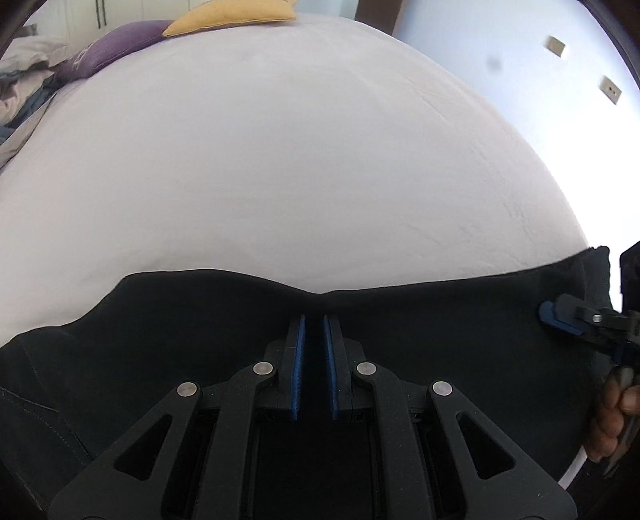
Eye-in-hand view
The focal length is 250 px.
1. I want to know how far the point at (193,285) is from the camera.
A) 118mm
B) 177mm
A) 118mm
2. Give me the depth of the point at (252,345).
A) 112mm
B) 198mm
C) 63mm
A) 112mm
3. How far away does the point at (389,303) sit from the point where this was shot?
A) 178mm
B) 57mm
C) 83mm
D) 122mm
D) 122mm
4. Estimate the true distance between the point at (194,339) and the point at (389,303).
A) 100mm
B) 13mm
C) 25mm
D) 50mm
A) 100mm
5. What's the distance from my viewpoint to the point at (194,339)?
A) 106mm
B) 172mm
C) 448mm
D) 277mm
A) 106mm
